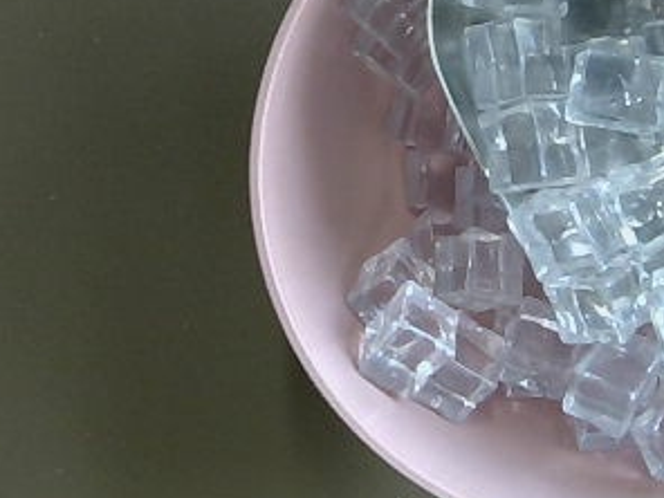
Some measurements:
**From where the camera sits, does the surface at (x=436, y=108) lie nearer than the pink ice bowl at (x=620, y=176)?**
No

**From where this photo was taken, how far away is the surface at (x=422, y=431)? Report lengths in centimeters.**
31 cm

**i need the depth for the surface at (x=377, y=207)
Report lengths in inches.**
14 in

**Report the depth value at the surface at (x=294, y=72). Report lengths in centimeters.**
29 cm

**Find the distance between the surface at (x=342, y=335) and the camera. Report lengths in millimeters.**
312 mm

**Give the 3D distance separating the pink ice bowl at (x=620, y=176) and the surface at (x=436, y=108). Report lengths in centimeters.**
8 cm

